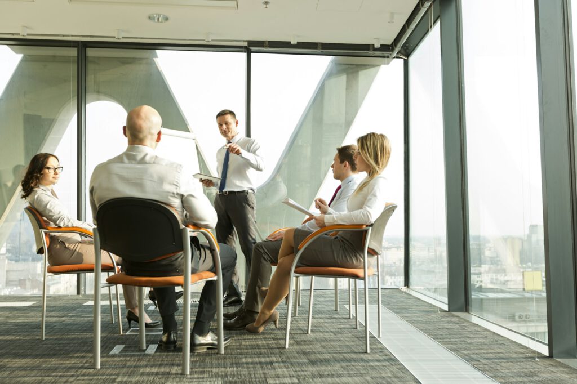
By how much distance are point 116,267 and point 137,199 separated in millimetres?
1245

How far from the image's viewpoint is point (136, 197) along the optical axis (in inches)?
88.5

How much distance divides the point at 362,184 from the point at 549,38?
1221 mm

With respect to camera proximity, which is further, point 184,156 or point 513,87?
point 184,156

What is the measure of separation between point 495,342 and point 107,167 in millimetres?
2340

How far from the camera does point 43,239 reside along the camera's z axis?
3094mm

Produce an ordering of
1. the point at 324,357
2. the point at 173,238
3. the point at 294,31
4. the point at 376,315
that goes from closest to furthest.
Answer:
the point at 173,238
the point at 324,357
the point at 376,315
the point at 294,31

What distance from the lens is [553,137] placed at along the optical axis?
2.60 meters

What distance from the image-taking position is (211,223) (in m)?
2.43

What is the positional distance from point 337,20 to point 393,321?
2.92m

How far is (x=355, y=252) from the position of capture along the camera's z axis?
284 centimetres

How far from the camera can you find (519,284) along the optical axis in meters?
3.05

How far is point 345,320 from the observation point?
3.75m

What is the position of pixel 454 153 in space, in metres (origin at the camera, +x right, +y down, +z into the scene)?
(1.32, -0.31, 4.13)

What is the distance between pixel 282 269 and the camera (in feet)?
9.96

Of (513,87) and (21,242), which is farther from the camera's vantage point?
(21,242)

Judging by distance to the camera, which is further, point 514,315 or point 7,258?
point 7,258

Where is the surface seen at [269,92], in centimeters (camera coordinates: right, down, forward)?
(-21, -110, 573)

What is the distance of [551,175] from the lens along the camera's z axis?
102 inches

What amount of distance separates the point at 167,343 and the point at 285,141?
3.29m

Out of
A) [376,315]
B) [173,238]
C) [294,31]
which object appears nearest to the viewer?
[173,238]

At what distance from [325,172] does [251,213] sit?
134 centimetres

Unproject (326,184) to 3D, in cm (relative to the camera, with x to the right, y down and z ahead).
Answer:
(42, -8, 571)
